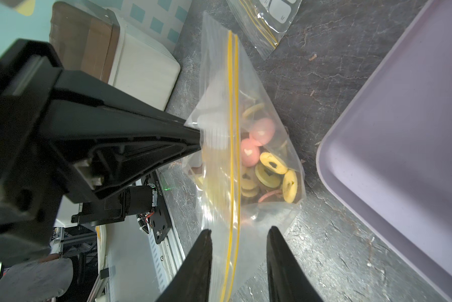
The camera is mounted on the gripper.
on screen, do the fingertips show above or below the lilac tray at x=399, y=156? Below.
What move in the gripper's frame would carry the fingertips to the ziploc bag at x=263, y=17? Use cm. 3.5 centimetres to the right / 13.2 centimetres up / 21.8 centimetres forward.
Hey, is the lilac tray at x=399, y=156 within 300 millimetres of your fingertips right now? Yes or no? Yes.
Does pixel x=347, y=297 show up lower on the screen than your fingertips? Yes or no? Yes.
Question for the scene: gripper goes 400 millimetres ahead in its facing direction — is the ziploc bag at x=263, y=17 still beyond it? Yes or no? No.
